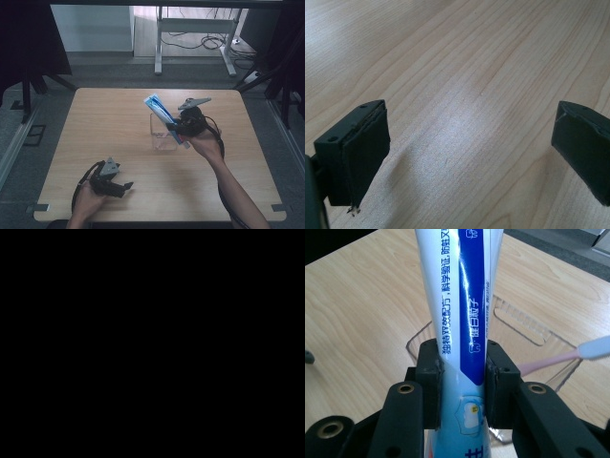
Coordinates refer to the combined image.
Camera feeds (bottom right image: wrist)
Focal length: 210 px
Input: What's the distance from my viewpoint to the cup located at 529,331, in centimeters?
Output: 31
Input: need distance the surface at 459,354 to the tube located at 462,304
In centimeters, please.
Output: 2
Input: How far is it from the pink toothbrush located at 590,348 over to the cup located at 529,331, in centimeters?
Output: 16
